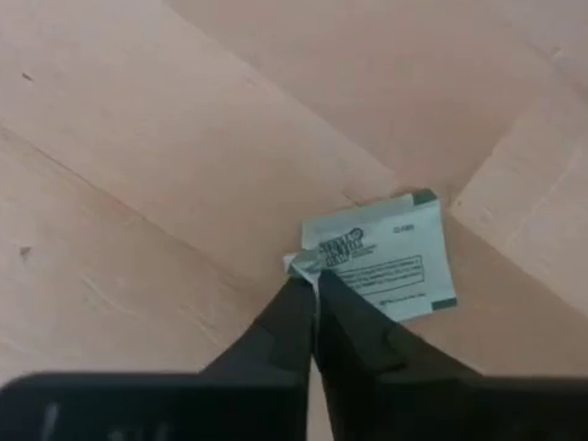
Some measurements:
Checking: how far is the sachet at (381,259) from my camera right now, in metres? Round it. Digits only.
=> 0.10
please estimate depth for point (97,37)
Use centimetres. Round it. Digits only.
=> 8
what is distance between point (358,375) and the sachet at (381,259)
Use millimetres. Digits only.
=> 36
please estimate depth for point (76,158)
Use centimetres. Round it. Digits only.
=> 9
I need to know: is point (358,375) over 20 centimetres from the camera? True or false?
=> False
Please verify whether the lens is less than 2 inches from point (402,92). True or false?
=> False
